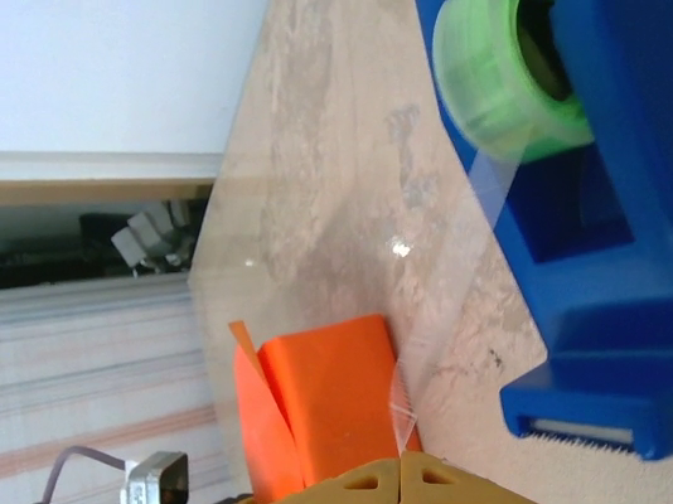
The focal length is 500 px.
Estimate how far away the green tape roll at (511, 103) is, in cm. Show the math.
Actual span ≈ 2.3 cm
Edges: (444, 100), (547, 60)
Span in the image = √((547 - 444)² + (100 - 60)²) = 110 px
Depth = focal length × actual span / span in the image = 500 × 2.3 / 110 = 10.5 cm
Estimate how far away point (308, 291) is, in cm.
41.3
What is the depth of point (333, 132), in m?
0.335
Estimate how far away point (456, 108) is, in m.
0.109
